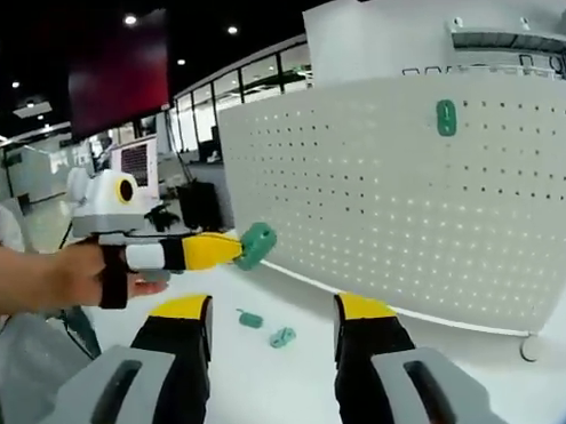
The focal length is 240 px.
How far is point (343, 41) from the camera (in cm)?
234.4
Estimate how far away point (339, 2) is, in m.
2.20
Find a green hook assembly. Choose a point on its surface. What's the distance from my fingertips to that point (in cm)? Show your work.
Where the fingertips would meet: at (292, 283), depth ≈ 12.8 cm
Green hook assembly: at (257, 244), depth ≈ 19.2 cm
Forward = object depth − fingertip depth = 19.2 − 12.8 = 6.4 cm
Right of the fingertips ≈ -2.3 cm
Down from the fingertips ≈ -0.7 cm
Total distance = √(forward² + right² + down²) = √(6.4² + (-2.3)² + (-0.7)²) = 6.8 cm
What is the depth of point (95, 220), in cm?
17.4
